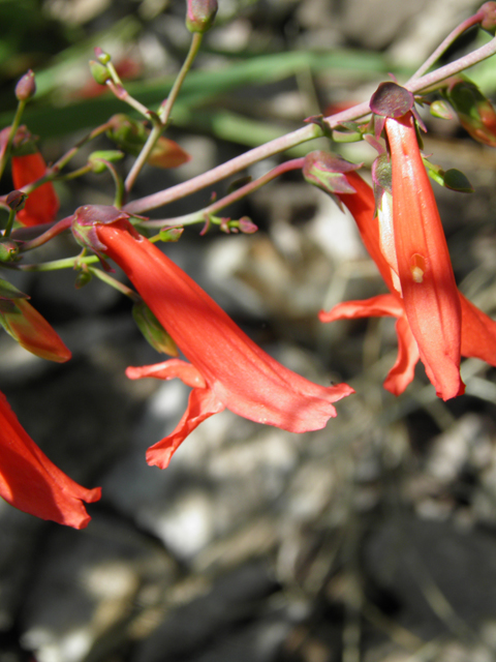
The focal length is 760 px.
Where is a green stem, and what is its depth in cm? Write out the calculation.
Location: (226, 200)
Opposite edges: (144, 227), (303, 162)
Size in the image = √((303 − 144)² + (227 − 162)²) = 172 px
Actual size ≈ 1.6 cm
Depth = focal length × actual size ÷ size in the image = 760 × 1.6 ÷ 172 = 7.1 cm
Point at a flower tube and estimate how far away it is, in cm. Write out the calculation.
Location: (211, 351)
Opposite edges: (76, 212), (291, 431)
Size in the image = √((291 − 76)² + (431 − 212)²) = 307 px
Actual size ≈ 2.7 cm
Depth = focal length × actual size ÷ size in the image = 760 × 2.7 ÷ 307 = 6.7 cm
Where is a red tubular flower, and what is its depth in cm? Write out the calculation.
Location: (425, 262)
Opposite edges: (398, 119), (447, 398)
Size in the image = √((447 − 398)² + (398 − 119)²) = 283 px
Actual size ≈ 2.3 cm
Depth = focal length × actual size ÷ size in the image = 760 × 2.3 ÷ 283 = 6.2 cm
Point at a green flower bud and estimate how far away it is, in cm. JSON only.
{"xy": [153, 330], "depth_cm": 7.1}
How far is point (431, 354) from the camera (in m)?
0.062
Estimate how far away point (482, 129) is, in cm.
7.2
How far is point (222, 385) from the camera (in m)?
0.067
